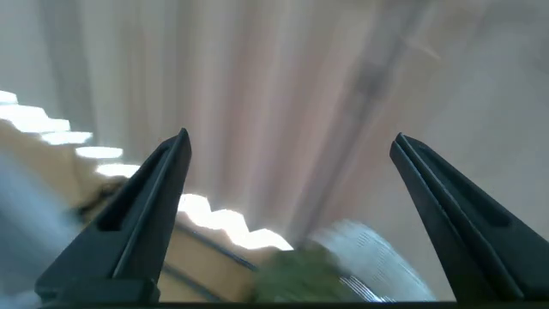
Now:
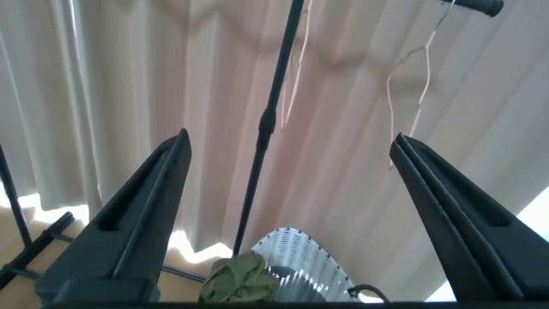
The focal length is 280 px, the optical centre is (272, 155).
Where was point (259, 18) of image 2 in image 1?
out of view
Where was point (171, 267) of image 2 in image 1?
[220, 246]
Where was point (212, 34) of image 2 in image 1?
out of view
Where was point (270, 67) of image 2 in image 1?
[371, 21]
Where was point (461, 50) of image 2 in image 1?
out of view
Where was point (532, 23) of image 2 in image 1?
out of view
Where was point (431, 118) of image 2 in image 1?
out of view
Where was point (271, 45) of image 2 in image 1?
out of view
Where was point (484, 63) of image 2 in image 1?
out of view
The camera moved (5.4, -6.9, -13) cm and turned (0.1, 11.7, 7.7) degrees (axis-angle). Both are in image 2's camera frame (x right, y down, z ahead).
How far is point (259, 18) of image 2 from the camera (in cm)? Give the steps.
In image 1: out of view, so can't triangulate
Estimated depth ≈ 69.3 cm
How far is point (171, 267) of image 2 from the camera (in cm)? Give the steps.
In image 1: (220, 246)
Lens distortion: small
With the camera's turn undone = (220, 246) rotated by (-0.1, -11.7, -7.7) degrees = (172, 262)
Parallax in y = 262 − 267 = -5 px, too small to triangulate
Estimated depth ≈ 105.9 cm
